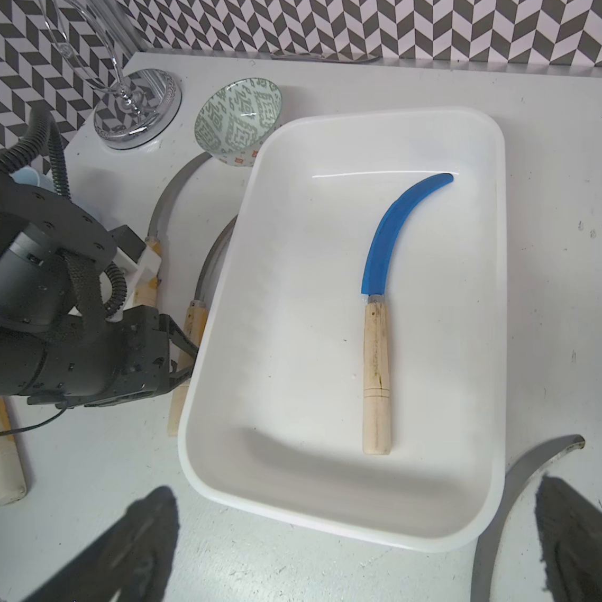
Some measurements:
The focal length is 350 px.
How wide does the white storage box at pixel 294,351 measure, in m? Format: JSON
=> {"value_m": 0.244}
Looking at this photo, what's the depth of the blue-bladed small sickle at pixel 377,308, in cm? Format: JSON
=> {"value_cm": 34.1}
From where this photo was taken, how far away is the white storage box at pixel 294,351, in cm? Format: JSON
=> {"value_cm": 35.7}
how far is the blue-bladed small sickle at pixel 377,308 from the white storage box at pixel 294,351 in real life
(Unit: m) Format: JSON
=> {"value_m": 0.092}
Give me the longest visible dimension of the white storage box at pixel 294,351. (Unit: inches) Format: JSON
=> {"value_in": 14.0}
